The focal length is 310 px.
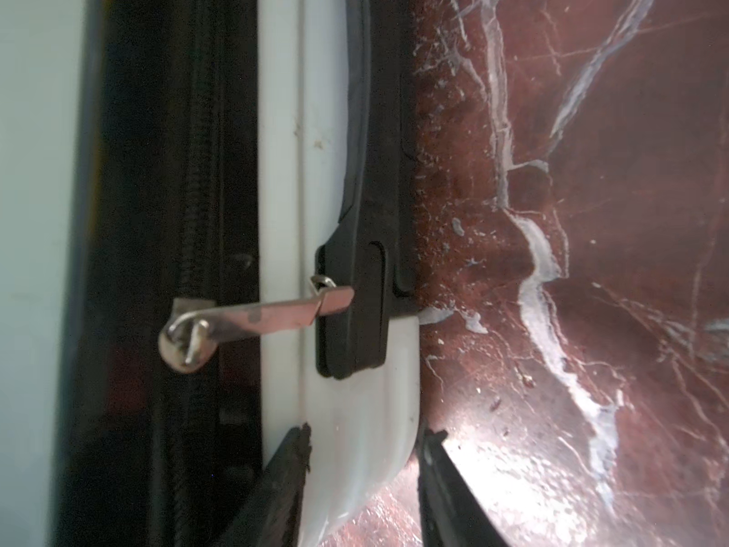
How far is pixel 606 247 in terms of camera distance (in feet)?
0.399

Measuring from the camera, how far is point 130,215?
6.5 cm

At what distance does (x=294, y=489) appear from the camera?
0.261 ft

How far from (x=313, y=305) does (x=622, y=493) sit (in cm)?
13.3

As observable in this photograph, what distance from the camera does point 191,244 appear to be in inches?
2.96

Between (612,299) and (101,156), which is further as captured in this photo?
(612,299)

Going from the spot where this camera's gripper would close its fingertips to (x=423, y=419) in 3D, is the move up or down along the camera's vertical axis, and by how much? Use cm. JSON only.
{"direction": "down", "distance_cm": 2.6}

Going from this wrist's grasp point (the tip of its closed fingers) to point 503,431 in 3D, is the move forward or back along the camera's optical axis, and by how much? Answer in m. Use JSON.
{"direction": "forward", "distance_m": 0.050}

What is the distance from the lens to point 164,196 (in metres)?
0.071

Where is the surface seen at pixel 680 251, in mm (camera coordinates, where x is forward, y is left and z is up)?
(108, -109, 7)

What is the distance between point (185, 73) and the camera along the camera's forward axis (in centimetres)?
7.4

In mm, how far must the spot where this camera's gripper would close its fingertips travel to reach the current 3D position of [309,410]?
19

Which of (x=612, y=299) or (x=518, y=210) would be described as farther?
(x=518, y=210)

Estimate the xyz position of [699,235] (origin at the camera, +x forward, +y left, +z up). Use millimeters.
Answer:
(105, -112, 12)

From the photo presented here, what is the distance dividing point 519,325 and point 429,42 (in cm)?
15.3

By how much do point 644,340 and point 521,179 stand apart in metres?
0.075

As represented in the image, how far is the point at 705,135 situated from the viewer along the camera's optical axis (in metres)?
0.105

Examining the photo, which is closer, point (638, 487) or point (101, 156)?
point (101, 156)

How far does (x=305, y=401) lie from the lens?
10.1 cm

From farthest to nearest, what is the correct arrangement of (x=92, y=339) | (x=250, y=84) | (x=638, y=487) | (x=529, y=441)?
(x=529, y=441) > (x=638, y=487) > (x=250, y=84) > (x=92, y=339)

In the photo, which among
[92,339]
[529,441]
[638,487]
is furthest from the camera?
[529,441]

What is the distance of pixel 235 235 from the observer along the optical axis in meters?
0.086

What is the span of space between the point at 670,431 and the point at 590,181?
88mm

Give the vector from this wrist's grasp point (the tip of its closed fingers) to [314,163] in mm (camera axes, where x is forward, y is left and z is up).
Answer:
(8, 15, 85)

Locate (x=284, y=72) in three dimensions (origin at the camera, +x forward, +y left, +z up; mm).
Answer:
(96, 26, 59)

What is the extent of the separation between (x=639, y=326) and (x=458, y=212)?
8.5 cm
